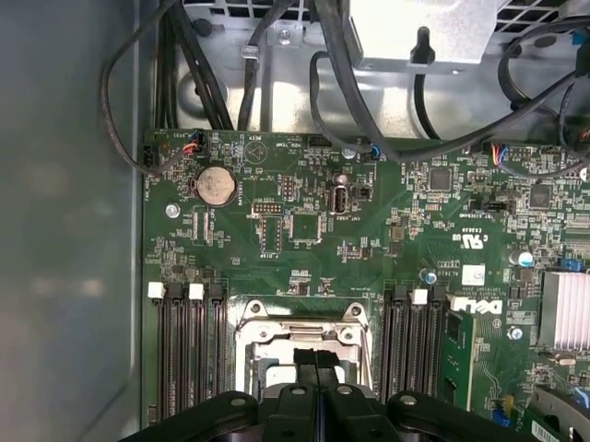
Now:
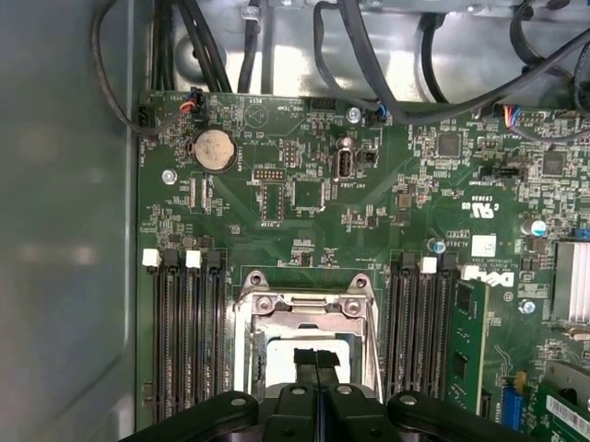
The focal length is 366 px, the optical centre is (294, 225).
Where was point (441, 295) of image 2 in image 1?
[432, 323]
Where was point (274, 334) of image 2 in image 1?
[273, 361]
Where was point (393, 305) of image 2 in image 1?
[386, 332]
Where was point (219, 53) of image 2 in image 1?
[220, 90]
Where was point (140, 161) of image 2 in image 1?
[145, 196]
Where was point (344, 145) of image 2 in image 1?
[339, 182]
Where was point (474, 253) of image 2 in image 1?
[464, 282]
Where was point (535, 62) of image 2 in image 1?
[522, 102]
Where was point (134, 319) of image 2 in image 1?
[139, 346]
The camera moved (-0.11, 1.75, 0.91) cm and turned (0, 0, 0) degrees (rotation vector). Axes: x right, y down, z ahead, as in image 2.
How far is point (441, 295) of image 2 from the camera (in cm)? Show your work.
In image 1: (432, 323)
Lens distortion: small
With the camera's turn undone = (432, 323) rotated by (0, 0, 0) degrees = (432, 323)
Shift in y = 323 - 295 = 28 px
Pixels from centre = 323 - 225 = 98 px
Depth = (focal length * move down - pixels from centre * move ahead) / shift = (366 * 1.75 - 98 * 0.91) / 28 = (640.5 - 89.18) / 28 = 551.32 / 28 = 19.7 cm
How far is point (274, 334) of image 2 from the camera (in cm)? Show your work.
In image 1: (273, 361)
Lens distortion: small
With the camera's turn undone = (273, 361) rotated by (0, 0, 0) degrees = (273, 361)
Shift in y = 361 - 334 = 27 px
Pixels from centre = 361 - 225 = 136 px
Depth = (focal length * move down - pixels from centre * move ahead) / shift = (366 * 1.75 - 136 * 0.91) / 27 = (640.5 - 123.76) / 27 = 516.74 / 27 = 19.1 cm
